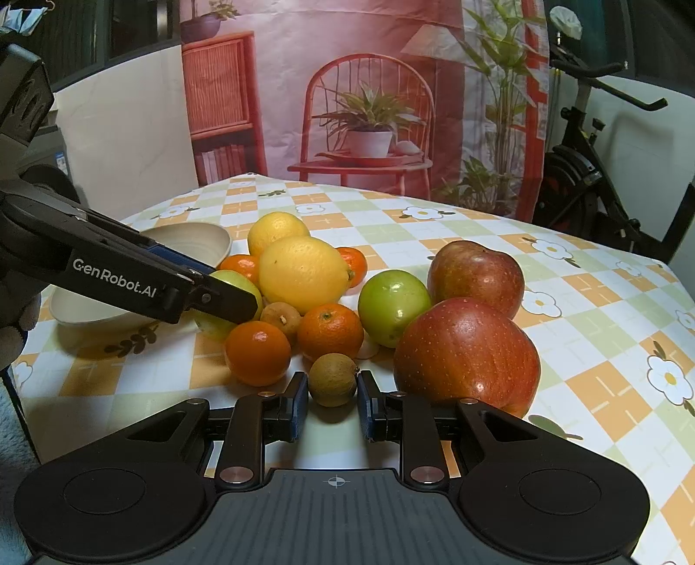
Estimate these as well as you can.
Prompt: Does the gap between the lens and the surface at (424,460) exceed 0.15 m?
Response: no

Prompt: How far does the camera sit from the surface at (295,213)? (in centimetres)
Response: 43.3 cm

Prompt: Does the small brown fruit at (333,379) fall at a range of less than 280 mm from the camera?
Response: yes

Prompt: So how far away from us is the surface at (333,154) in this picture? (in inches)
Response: 35.7 in

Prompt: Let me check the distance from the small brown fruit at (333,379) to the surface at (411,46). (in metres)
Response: 1.031 m

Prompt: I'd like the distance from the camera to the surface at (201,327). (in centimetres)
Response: 19.8 cm

